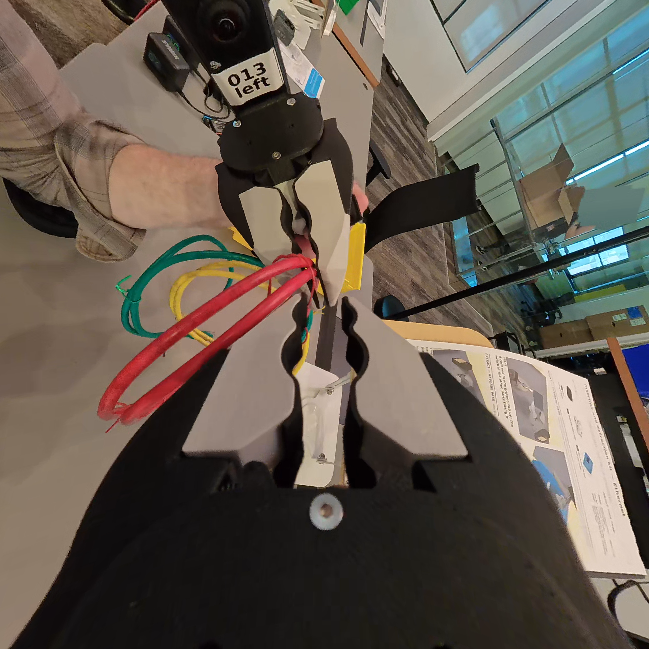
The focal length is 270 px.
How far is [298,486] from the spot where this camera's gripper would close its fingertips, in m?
0.469

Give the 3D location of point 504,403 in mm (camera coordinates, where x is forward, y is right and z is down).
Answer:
(416, 275, 120)

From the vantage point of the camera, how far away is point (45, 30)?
1126 millimetres

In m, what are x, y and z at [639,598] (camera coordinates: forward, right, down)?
(1.376, 1.593, 1.386)

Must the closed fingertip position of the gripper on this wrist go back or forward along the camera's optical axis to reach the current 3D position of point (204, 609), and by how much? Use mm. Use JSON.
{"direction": "back", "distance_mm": 114}

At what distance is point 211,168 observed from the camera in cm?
29.7

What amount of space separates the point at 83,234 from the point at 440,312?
3.051 m

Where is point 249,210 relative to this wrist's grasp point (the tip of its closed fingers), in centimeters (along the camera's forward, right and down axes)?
(2.6, -5.0, -6.0)

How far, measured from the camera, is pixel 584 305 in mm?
4965

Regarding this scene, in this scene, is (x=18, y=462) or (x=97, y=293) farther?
(x=97, y=293)

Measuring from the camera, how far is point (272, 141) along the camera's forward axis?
183 millimetres

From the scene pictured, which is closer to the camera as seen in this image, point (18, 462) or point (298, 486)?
point (18, 462)

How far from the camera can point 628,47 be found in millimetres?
3573

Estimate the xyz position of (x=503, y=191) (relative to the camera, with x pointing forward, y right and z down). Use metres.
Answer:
(4.649, 3.050, -2.265)

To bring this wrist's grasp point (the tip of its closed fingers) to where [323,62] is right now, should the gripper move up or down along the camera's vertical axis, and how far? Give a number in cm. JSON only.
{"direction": "up", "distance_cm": 111.0}

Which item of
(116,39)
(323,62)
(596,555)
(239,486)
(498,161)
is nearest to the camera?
(239,486)

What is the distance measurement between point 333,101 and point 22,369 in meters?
1.334

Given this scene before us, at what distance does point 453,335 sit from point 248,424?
18.54 inches

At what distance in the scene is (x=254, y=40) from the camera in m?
0.149

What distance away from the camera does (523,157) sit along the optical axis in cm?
477.1

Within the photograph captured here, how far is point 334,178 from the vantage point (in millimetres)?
173

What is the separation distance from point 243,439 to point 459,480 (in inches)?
1.94

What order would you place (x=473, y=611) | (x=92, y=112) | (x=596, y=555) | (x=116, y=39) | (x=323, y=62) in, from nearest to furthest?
1. (x=473, y=611)
2. (x=596, y=555)
3. (x=92, y=112)
4. (x=116, y=39)
5. (x=323, y=62)

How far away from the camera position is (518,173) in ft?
14.373

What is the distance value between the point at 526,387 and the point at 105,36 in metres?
2.156

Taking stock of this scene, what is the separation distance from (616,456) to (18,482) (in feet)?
5.617

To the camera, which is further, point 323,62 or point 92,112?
point 323,62
